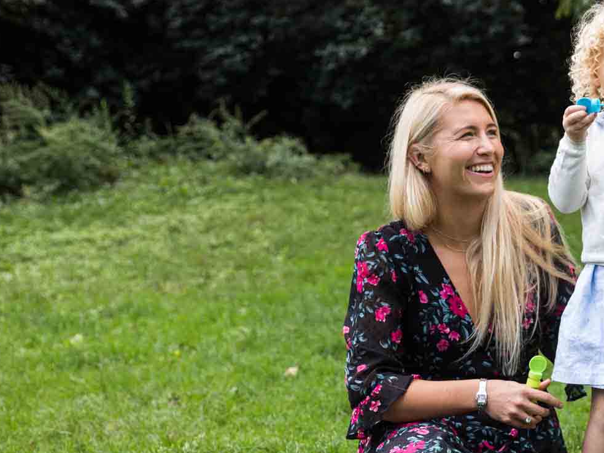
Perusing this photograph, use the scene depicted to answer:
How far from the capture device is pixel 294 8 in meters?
13.8

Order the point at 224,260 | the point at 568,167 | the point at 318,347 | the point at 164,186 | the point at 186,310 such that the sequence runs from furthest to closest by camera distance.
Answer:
the point at 164,186 > the point at 224,260 > the point at 186,310 > the point at 318,347 > the point at 568,167

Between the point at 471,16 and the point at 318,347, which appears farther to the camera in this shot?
the point at 471,16

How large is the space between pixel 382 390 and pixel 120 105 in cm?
1186

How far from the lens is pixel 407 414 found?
9.06 feet

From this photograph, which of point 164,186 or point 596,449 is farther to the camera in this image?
point 164,186

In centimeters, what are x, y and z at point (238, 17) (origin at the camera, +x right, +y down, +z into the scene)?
(-85, -279, 1403)

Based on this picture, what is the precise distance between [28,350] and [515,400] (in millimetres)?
3833

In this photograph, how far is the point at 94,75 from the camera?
46.3ft

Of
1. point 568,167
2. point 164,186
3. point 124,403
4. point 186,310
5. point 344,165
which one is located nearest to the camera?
point 568,167

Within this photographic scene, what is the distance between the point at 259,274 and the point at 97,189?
3.95 metres

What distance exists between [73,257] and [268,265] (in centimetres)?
157

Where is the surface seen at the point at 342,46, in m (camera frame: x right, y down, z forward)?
(0.52, -2.35, 13.64)

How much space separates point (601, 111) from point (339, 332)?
3.30 m

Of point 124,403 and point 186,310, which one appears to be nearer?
point 124,403

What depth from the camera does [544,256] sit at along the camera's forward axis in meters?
2.98

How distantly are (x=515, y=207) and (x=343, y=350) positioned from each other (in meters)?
2.73

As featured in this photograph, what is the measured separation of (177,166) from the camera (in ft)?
38.8

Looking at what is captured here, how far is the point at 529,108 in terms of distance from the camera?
14766mm

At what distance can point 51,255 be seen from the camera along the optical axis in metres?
8.54

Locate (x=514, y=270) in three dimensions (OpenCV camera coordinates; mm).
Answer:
(585, 122, 2871)

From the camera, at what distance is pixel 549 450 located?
2.91m

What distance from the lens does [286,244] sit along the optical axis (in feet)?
28.3
